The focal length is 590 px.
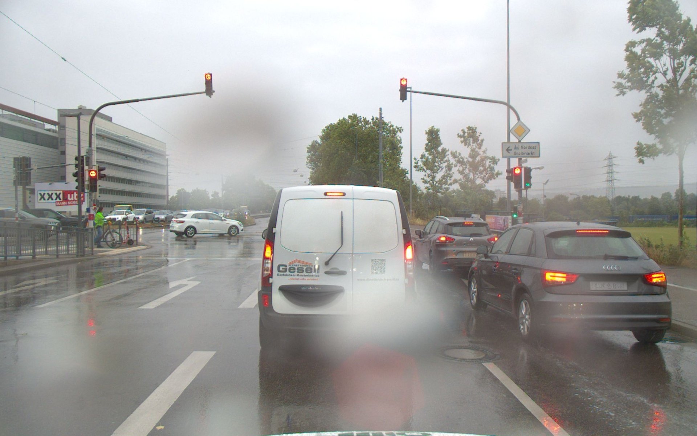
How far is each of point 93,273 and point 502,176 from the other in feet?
54.7

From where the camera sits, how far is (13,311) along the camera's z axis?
1517 cm

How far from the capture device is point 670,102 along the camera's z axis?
16658 mm

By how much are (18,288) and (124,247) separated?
9177 mm

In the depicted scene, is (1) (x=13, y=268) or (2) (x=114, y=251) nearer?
(1) (x=13, y=268)

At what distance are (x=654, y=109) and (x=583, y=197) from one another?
249 inches

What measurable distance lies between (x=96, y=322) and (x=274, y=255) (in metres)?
19.4

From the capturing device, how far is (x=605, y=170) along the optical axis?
22.8 meters

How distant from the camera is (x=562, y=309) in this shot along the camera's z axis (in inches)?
255

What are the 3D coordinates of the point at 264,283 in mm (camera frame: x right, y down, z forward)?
(-944, 693, 6145)

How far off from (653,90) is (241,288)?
15851mm

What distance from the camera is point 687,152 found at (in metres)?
17.2

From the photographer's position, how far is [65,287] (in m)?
18.2

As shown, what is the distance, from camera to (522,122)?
2362cm

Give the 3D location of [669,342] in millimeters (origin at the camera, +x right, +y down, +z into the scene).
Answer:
(3612, 1392, 6705)

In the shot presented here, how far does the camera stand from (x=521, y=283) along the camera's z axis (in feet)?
21.9

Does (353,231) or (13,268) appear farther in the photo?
(13,268)

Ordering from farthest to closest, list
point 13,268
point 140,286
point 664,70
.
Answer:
point 664,70, point 13,268, point 140,286

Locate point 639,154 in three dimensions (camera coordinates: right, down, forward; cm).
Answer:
(886, -177, 1822)

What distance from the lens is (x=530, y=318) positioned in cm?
706

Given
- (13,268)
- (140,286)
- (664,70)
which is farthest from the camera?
(664,70)

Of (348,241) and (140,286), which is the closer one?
(348,241)

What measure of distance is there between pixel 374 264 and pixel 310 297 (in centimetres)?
75
